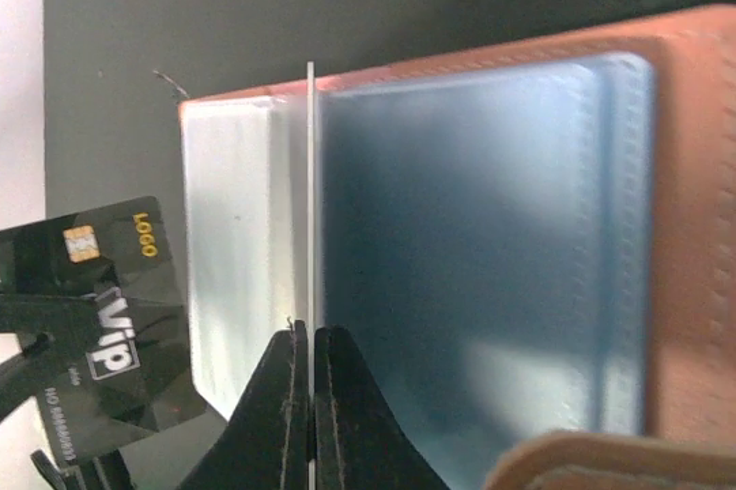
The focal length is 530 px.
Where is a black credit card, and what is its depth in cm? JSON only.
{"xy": [129, 389], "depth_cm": 18.0}
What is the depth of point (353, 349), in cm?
8.3
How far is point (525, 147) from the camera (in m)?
0.07
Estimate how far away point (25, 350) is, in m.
0.17
